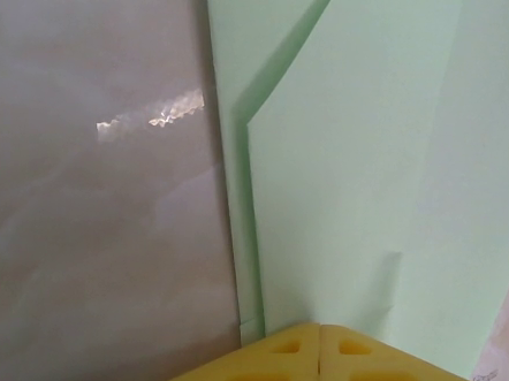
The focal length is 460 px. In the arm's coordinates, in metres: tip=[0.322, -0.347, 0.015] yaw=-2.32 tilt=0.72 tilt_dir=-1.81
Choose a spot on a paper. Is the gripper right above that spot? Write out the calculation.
Paper: at (367, 21)
Where the gripper would land: (313, 344)
Offset right in the picture ≈ 0.012 m
Offset up in the picture ≈ 0.067 m
Picture right, in the arm's axes = (cos(yaw), sin(yaw)) = (cos(-2.32), sin(-2.32)) = (-0.681, -0.732)
Picture up, in the arm's axes = (-sin(yaw), cos(yaw)) = (0.732, -0.681)
Move = offset right × picture right + offset up × picture up = 0.012 × (-0.681, -0.732) + 0.067 × (0.732, -0.681) = (0.041, -0.054) m
Target = tip + move = (0.322, -0.347) + (0.041, -0.054) = (0.363, -0.401) m
Distance to move = √(0.041² + (-0.054)²) = 0.068 m
Lined up (within 0.02 m)? 0.068 ≥ 0.02, so no
